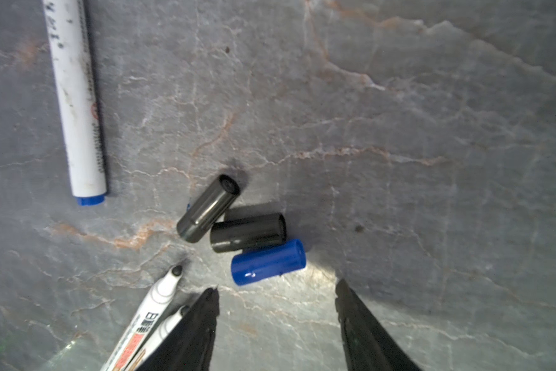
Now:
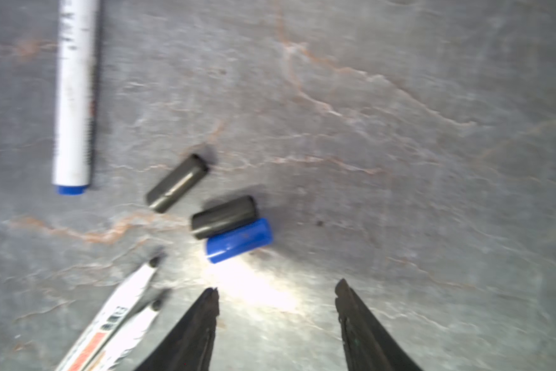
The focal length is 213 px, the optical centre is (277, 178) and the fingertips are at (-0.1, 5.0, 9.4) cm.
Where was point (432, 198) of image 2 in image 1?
[522, 194]
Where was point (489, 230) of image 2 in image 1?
out of view
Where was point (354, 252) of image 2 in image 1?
[405, 262]
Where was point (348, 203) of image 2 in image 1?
[396, 204]
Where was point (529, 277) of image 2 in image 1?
out of view
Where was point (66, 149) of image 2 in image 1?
[76, 160]
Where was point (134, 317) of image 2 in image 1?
[167, 320]
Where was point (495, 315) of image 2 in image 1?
out of view
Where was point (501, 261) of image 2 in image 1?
out of view
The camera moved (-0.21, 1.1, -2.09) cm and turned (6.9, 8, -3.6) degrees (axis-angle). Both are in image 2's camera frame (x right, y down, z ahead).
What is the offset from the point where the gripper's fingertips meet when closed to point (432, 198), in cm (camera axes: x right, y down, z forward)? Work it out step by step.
Same point in image 1: (522, 194)
Lens distortion: small
Corrected for the turn = (522, 194) rotated by (-6.9, -8, 3.6) degrees = (464, 229)
Shift in x = 464 - 432 = 32 px
Pixels from centre = 464 - 277 = 187 px
Depth = (focal length * move right - pixels from centre * move ahead) / shift = (213 * (-0.21) - 187 * (-2.09)) / 32 = (-44.73 - (-390.83)) / 32 = 346.1 / 32 = 10.8 cm
Right of the camera = (x - centre x) * depth / focal length = (432 - 277) * 10.8 / 213 = 7.9 cm
Down from the camera = (y - centre y) * depth / focal length = (198 - 178) * 10.8 / 213 = 1.0 cm
Offset = (right, down, depth) - fingertips = (7.9, 1.0, 10.8) - (-0.1, 5.0, 9.4) = (8.0, -4.0, 1.4) cm
If I closed now, would that point be between the fingertips? no
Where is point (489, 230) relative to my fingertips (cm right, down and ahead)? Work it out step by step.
Same point in image 1: out of view, so can't triangulate
Depth ~ 10.6 cm
Right of the camera ~ 10.6 cm
Down from the camera ~ 2.4 cm
Offset = (right, down, depth) - fingertips = (10.6, 2.4, 10.6) - (-0.1, 5.0, 9.4) = (10.7, -2.6, 1.2) cm
If I closed now, would that point be between the fingertips? no
